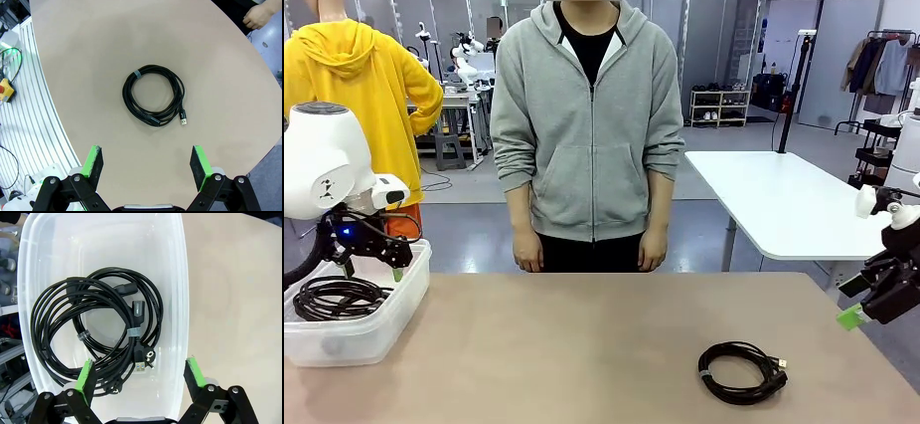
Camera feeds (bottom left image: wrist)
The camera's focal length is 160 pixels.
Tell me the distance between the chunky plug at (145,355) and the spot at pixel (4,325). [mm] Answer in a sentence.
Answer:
The Euclidean distance from the chunky plug at (145,355) to the spot at pixel (4,325) measures 1608 millimetres.
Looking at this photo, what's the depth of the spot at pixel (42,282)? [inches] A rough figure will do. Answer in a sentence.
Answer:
From the lens, the spot at pixel (42,282) is about 8 inches away.
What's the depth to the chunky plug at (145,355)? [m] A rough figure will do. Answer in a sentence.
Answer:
The camera is separated from the chunky plug at (145,355) by 0.23 metres.
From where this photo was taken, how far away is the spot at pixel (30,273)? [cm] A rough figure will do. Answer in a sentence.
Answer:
The z-distance from the camera to the spot at pixel (30,273) is 18 centimetres.
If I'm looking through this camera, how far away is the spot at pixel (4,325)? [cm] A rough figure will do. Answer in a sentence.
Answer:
The range from the camera to the spot at pixel (4,325) is 114 centimetres.
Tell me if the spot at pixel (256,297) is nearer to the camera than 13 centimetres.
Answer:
Nope.
